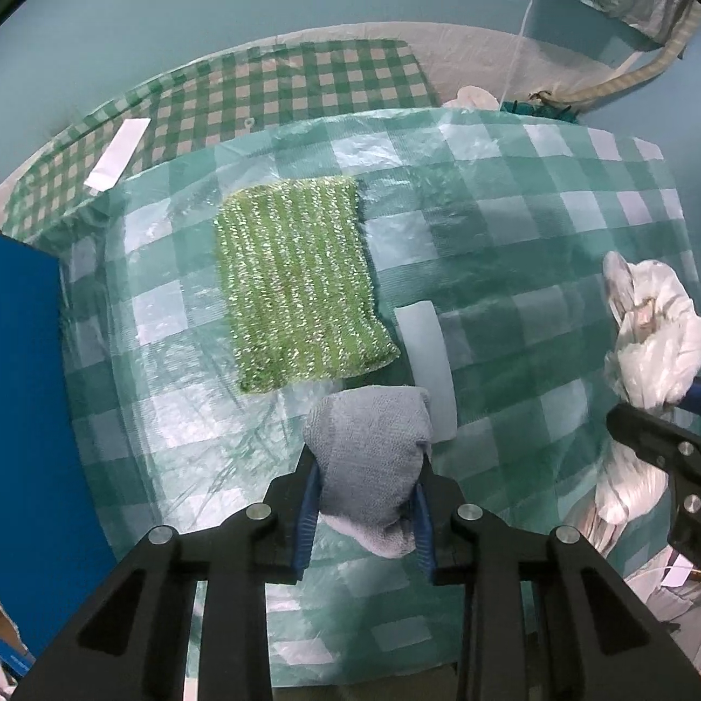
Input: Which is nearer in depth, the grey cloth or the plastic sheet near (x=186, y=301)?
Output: The grey cloth
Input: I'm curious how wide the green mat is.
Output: 0.072m
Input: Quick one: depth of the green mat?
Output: 0.148m
